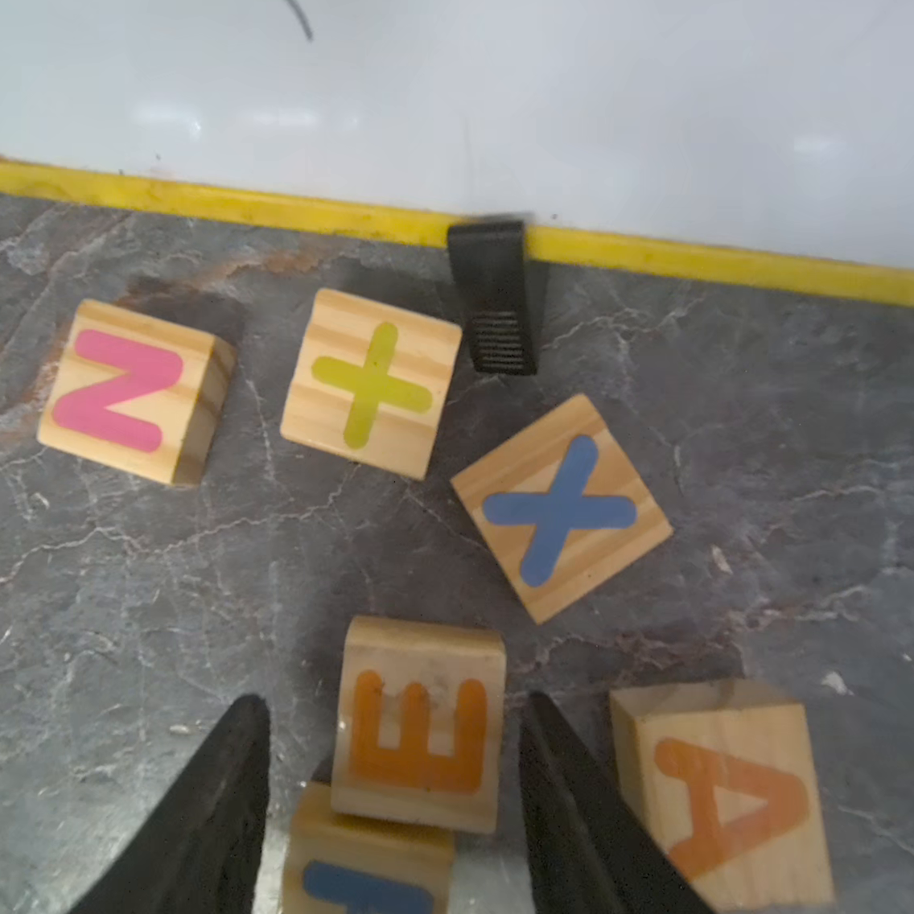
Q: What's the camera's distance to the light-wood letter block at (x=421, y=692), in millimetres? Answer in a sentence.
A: The distance from the camera to the light-wood letter block at (x=421, y=692) is 99 millimetres.
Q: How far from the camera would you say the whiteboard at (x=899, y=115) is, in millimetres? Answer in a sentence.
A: The distance from the camera to the whiteboard at (x=899, y=115) is 74 millimetres.
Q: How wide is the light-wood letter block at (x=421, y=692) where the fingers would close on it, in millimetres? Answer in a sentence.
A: Width-wise, the light-wood letter block at (x=421, y=692) comes in at 30 millimetres.
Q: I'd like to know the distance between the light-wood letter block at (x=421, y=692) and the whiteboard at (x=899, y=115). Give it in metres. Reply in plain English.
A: Straight-line distance, the light-wood letter block at (x=421, y=692) to the whiteboard at (x=899, y=115): 0.110 metres.
